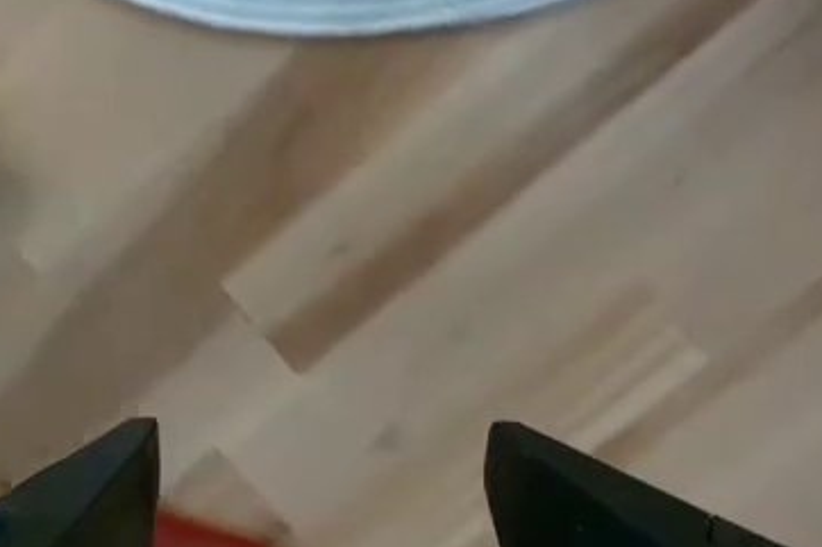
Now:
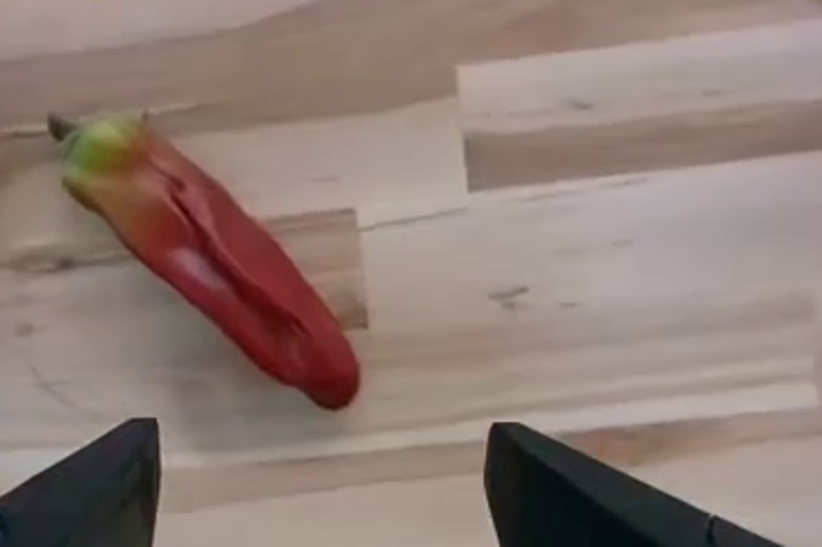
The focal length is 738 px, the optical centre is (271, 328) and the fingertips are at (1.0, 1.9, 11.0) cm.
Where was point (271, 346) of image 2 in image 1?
out of view
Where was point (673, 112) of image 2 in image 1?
[420, 206]
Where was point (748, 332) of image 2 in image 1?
[608, 340]
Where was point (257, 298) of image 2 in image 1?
out of view
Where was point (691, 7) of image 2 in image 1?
[379, 110]
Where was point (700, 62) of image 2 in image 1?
[417, 149]
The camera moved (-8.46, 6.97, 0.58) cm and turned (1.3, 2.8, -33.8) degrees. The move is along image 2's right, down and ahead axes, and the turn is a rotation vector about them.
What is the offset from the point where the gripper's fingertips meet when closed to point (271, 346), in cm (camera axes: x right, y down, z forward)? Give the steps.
Same point in image 1: out of view, so can't triangulate
Depth by eye ≈ 24.3 cm
Right of the camera = (x - centre x) · depth / focal length = (271 - 271) · 24.3 / 738 = 0.0 cm
Down from the camera = (y - centre y) · depth / focal length = (346 - 328) · 24.3 / 738 = 0.6 cm
From the fingertips = (right, down, depth) - fingertips = (0.0, 0.6, 24.3) - (1.0, 1.9, 11.0) = (-1.0, -1.3, 13.3) cm
Is that point where the fingertips would close? no
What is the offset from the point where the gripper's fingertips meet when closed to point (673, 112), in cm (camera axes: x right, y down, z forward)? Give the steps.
Same point in image 1: (420, 206)
Lens distortion: small
Without the rotation = (420, 206) rotated by (-1.3, -2.8, 33.8) degrees = (422, 315)
Disparity in x = 422 - 673 = -251 px
Pixels from centre = 422 - 271 = 151 px
Depth = (focal length · move right - pixels from centre · move ahead) / disparity = (738 · (-8.46) - 151 · 0.58) / (-251) = (-6243.48 - 87.58) / (-251) = -6331.06 / (-251) = 25.2 cm
Right of the camera ≈ 13.9 cm
Down from the camera ≈ -7.5 cm
From the fingertips = (right, down, depth) - fingertips = (13.9, -7.5, 25.2) - (1.0, 1.9, 11.0) = (12.9, -9.4, 14.2) cm
Is that point where the fingertips would close? no
